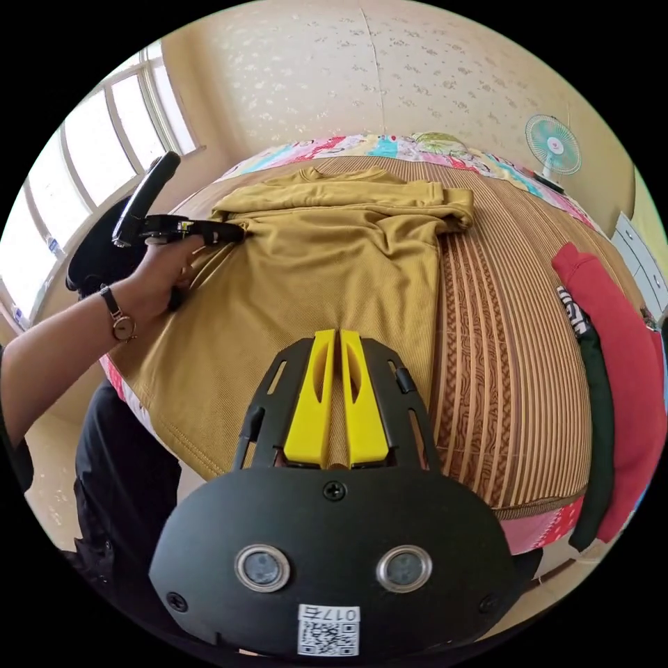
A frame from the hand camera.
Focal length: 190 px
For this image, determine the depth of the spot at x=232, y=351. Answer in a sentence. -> In this image, the depth of the spot at x=232, y=351 is roughly 16.3 centimetres.
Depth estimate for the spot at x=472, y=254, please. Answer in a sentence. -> Looking through the camera, the spot at x=472, y=254 is about 19.1 centimetres away.
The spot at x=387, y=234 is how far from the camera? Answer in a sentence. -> The spot at x=387, y=234 has a depth from the camera of 21.3 centimetres.
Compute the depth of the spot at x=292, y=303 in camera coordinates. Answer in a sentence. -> The spot at x=292, y=303 sits 18.0 centimetres from the camera.
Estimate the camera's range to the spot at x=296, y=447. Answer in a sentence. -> The scene depth at the spot at x=296, y=447 is 6.2 centimetres.
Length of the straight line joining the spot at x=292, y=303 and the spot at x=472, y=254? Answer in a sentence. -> The estimated distance from the spot at x=472, y=254 to the spot at x=292, y=303 is 22.2 centimetres.
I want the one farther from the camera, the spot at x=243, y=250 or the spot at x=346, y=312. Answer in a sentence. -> Ranking the spot at x=243, y=250 and the spot at x=346, y=312 by depth, the farther comes out as the spot at x=243, y=250.
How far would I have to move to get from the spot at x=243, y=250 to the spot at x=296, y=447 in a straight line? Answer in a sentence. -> The straight-line distance between the spot at x=243, y=250 and the spot at x=296, y=447 is 26.1 centimetres.
